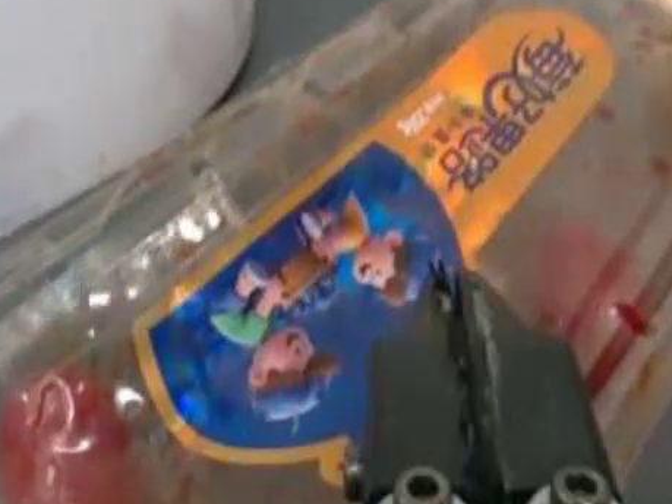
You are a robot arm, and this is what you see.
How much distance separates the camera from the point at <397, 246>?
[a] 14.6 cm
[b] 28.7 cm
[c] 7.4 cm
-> a
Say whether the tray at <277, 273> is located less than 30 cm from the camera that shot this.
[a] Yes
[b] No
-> a
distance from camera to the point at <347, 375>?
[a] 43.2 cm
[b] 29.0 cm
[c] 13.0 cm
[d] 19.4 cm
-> c
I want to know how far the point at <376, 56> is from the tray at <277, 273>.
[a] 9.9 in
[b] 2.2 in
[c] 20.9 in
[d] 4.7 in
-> b
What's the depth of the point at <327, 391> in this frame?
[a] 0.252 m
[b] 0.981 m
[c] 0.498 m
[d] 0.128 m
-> d
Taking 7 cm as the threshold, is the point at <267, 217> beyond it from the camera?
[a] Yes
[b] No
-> a
